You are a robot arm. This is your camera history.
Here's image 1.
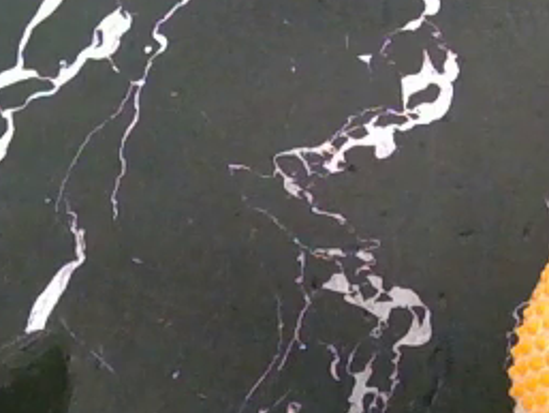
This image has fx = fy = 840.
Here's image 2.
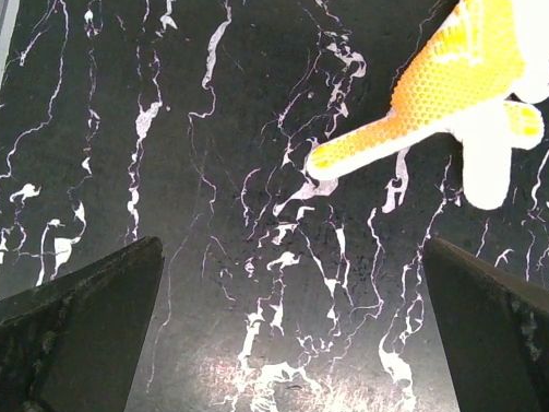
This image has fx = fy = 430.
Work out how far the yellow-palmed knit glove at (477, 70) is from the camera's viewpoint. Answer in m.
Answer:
0.244
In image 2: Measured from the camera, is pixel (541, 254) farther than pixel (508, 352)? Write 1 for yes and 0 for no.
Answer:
1
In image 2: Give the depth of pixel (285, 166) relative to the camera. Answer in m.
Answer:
0.292
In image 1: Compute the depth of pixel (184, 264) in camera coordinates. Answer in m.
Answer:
0.232
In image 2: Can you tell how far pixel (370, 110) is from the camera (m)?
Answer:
0.285
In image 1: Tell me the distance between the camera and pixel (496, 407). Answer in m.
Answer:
0.196
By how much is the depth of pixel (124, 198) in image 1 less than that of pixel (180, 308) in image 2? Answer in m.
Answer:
0.056
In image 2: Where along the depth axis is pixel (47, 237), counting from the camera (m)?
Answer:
0.311
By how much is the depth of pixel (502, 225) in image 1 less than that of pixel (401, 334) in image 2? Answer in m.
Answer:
0.067
